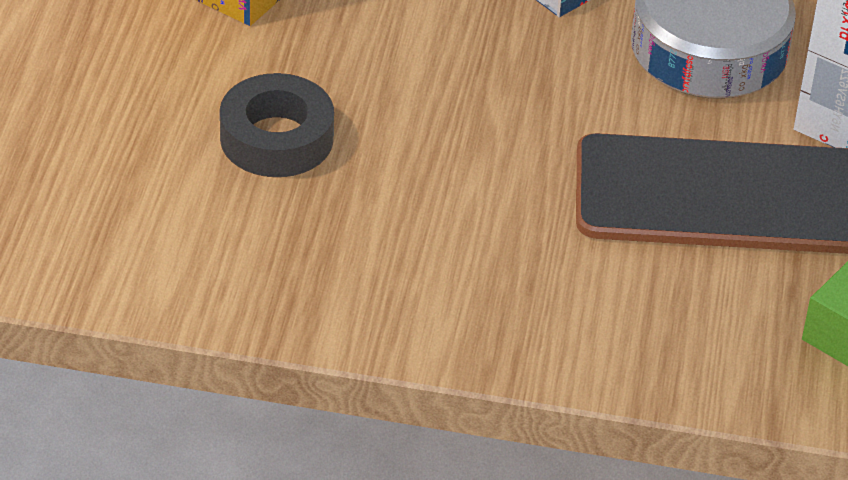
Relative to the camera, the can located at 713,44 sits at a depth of 1.42 m.
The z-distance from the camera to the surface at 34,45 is 1.45 m.
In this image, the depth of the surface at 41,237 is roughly 1.34 m.
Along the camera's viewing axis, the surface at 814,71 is 1.39 m out.
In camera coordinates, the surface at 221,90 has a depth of 1.43 m.
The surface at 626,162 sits 1.39 m from the camera.
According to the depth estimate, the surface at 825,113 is 1.40 m from the camera.
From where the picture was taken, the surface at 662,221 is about 1.36 m away.
